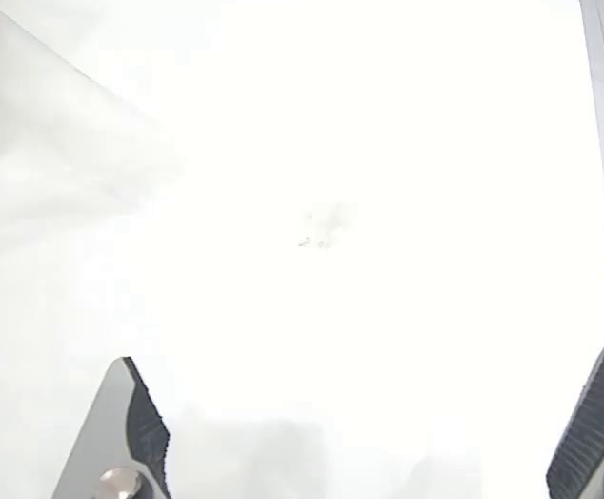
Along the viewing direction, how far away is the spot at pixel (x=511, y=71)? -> 32.1 centimeters
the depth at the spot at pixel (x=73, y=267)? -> 24.1 centimeters
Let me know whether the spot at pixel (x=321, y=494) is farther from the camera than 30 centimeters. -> no
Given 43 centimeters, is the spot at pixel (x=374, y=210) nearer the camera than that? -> yes
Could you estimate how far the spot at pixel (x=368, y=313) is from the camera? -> 22.1 centimeters
